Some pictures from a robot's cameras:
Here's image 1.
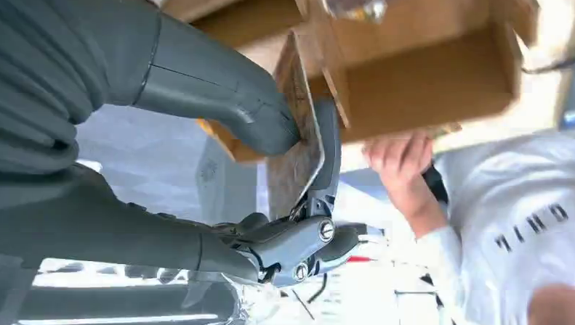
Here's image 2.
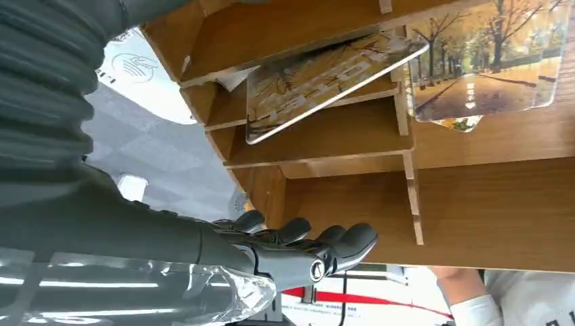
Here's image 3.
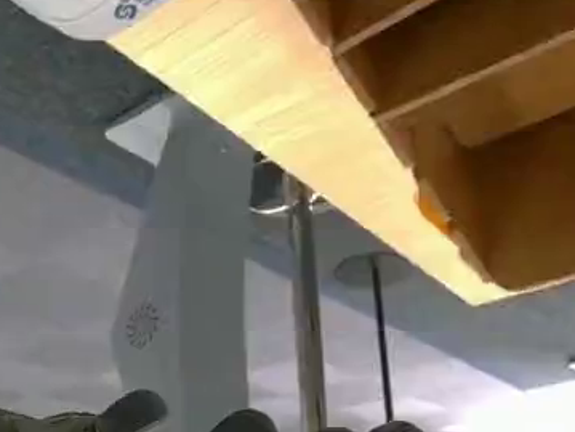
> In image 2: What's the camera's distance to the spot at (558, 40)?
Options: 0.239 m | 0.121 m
0.121 m
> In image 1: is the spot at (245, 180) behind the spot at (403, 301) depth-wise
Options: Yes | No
No
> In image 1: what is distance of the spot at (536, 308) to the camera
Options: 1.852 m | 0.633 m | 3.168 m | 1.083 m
0.633 m
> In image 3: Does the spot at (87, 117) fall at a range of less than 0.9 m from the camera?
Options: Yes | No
No
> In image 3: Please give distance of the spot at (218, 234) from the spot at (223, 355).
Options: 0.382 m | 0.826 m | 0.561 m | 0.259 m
0.259 m
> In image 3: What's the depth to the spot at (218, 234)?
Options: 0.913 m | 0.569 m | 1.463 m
1.463 m
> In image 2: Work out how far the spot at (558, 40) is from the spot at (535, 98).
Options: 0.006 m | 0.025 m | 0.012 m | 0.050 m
0.025 m
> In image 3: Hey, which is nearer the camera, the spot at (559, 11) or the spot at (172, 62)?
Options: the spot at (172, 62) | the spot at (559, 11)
the spot at (559, 11)
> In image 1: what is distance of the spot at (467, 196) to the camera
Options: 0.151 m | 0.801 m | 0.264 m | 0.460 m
0.801 m
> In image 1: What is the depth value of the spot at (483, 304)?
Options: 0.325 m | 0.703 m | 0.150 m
0.703 m
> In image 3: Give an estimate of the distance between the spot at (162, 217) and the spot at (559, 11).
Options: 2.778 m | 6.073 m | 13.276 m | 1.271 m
1.271 m
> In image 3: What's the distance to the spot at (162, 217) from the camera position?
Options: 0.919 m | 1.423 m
1.423 m
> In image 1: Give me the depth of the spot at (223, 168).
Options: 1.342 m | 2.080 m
1.342 m
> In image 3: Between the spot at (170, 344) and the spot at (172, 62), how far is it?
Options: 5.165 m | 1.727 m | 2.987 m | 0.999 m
0.999 m
